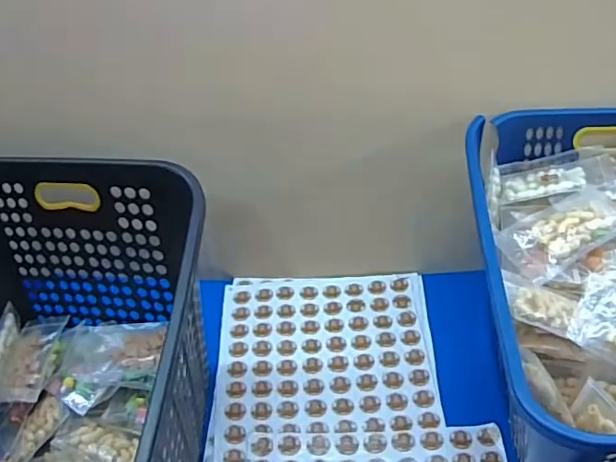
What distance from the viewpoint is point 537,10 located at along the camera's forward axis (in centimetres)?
72.5

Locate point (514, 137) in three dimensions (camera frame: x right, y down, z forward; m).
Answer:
(0.307, -0.137, 0.796)

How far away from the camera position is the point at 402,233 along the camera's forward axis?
36.58 inches

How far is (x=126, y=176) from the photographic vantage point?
0.694m

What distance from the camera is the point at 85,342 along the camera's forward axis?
75.9 cm

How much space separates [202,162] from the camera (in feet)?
2.829

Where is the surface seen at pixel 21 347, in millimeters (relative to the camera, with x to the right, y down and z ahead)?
(-443, 188, 774)

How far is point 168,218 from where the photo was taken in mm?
719

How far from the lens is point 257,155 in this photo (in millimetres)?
859

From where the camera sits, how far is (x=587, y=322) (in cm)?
56.9

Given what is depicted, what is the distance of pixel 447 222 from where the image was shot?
35.86 inches
